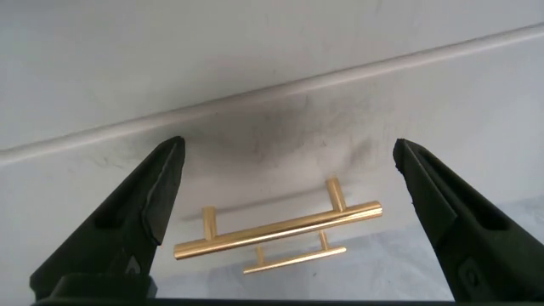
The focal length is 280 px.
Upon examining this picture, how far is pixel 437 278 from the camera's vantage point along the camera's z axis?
524 mm

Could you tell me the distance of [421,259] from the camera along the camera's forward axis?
544 mm

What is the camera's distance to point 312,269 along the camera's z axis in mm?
574

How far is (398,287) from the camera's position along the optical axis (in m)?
0.53

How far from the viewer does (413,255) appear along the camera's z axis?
1.803ft
